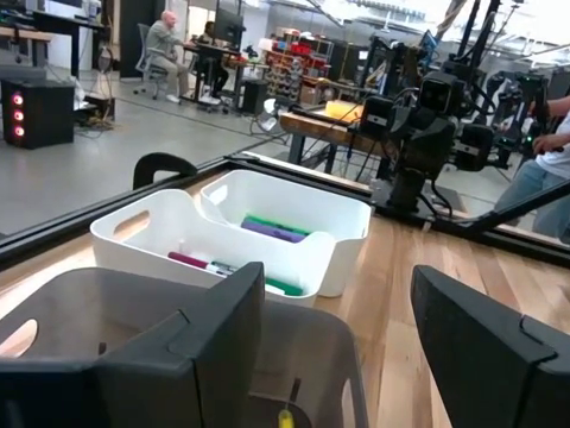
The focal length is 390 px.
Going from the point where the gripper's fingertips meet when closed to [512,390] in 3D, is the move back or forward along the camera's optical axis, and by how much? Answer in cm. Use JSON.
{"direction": "back", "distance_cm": 4.7}

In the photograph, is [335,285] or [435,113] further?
[435,113]

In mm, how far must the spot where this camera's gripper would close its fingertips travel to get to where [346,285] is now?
343

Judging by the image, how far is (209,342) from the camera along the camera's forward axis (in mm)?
63

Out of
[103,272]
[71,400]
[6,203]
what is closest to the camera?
[71,400]

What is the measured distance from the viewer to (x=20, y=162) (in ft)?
9.374

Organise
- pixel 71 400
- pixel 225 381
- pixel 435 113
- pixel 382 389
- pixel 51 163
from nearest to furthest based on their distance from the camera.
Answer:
pixel 71 400 → pixel 225 381 → pixel 382 389 → pixel 435 113 → pixel 51 163

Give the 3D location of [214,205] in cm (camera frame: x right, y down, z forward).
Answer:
(-8.5, -1.1, 48.0)

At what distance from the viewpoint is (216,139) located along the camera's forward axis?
389.6cm

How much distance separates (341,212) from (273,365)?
0.287 meters

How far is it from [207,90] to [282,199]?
4496 millimetres

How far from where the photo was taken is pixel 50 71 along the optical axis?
347.3cm

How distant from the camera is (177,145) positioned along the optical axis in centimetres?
366.6

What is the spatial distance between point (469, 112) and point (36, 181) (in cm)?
280.4

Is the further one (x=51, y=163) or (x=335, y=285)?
(x=51, y=163)

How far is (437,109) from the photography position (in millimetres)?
530

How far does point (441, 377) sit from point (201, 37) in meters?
4.985

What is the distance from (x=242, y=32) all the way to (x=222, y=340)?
15.680ft

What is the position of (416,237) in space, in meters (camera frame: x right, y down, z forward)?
(0.214, 0.038, 0.612)

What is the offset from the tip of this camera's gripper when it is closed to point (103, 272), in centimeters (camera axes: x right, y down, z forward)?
(-14.1, 2.0, 16.3)

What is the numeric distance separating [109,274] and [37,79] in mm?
3669

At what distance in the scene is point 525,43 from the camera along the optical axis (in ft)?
10.151

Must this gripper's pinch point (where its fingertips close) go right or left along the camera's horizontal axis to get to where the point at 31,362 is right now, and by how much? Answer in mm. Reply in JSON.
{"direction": "left", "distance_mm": 40}

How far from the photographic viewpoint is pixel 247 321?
0.084m

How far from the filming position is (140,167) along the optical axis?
68.2 centimetres

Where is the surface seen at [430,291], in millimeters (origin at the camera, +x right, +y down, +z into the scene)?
(36, 19, 92)
